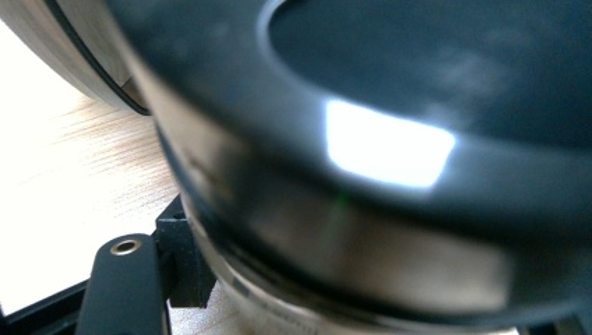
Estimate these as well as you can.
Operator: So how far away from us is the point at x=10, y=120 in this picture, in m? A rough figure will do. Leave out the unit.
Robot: 0.10
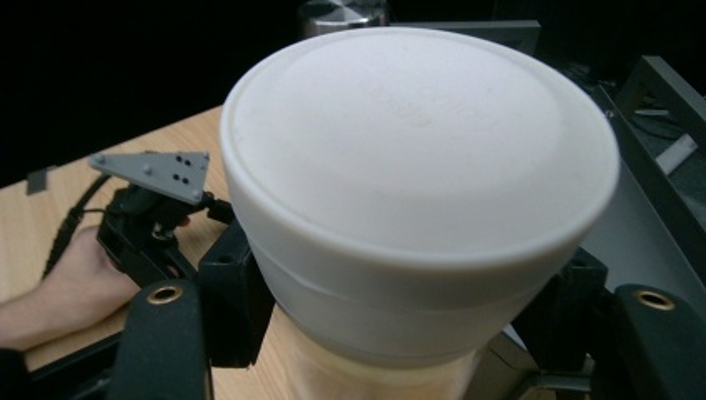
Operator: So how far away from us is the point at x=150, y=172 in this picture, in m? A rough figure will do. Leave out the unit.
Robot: 0.24
